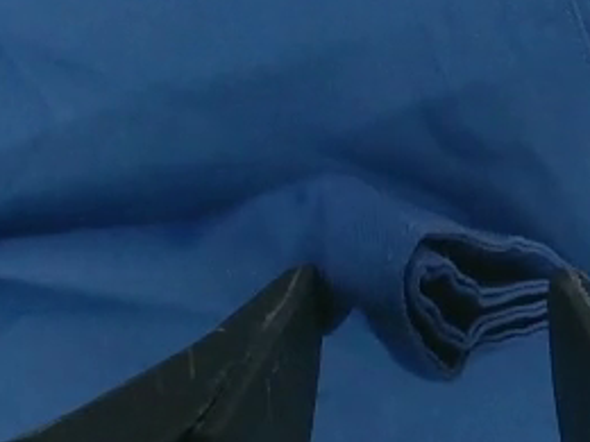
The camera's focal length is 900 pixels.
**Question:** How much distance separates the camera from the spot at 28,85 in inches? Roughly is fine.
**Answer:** 8

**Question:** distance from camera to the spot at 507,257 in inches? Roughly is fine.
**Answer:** 7

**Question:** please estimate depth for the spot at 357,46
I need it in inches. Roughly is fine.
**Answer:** 8

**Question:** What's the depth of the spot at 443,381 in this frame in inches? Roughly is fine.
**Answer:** 8

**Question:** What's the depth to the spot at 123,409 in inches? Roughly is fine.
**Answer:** 4

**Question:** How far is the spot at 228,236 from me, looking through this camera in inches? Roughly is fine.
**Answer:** 8

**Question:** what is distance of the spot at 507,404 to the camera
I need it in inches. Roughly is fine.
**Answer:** 8

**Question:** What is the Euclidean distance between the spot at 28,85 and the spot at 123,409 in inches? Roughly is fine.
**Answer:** 5

